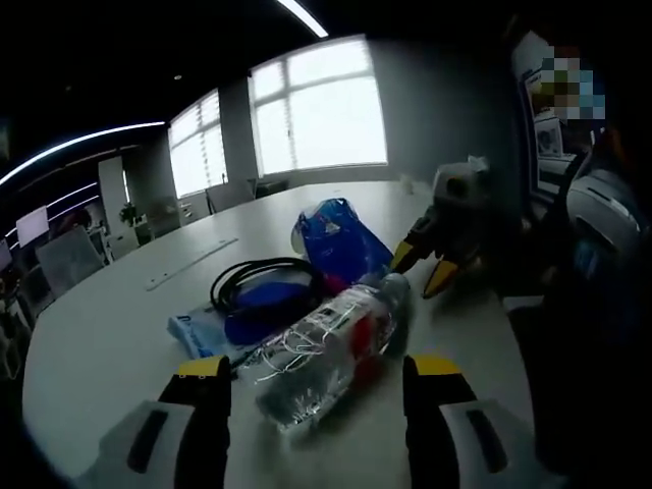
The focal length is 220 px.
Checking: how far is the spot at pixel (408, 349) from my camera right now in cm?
17.2 cm
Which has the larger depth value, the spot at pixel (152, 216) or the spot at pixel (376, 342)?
The spot at pixel (152, 216)
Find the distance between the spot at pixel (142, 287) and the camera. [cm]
34.5 cm
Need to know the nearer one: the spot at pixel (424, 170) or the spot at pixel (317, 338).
The spot at pixel (317, 338)
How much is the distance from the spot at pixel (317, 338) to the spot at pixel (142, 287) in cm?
44.5 cm
